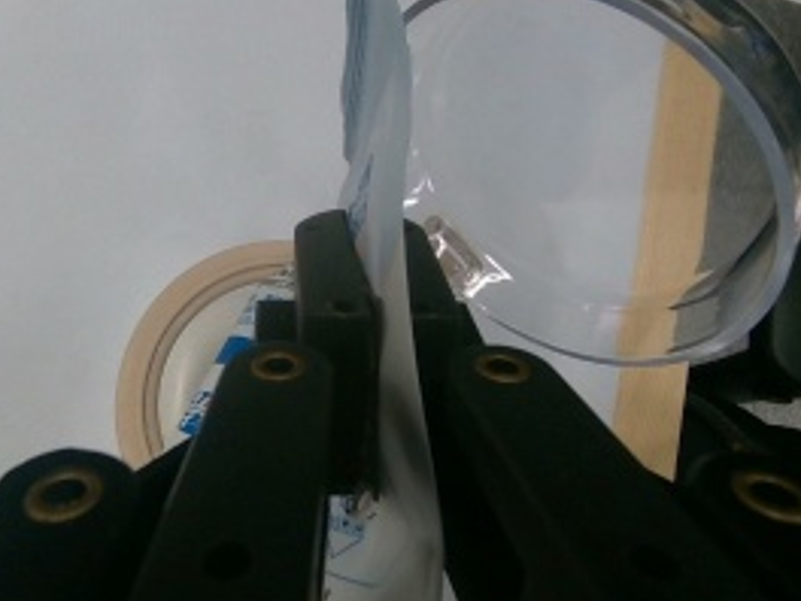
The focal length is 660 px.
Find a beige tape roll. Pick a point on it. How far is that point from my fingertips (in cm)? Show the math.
Where the fingertips would meet: pixel (368, 294), depth ≈ 11.2 cm
Beige tape roll: pixel (232, 271), depth ≈ 16.0 cm
Ahead = object depth - fingertip depth = 16.0 - 11.2 = 4.8 cm
Right of the fingertips ≈ -2.9 cm
Down from the fingertips ≈ -0.5 cm
Total distance = √(ahead² + right² + down²) = √(4.8² + (-2.9)² + (-0.5)²) = 5.6 cm
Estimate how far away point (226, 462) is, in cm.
6.3
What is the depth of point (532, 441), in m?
0.066
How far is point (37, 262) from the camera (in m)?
0.244
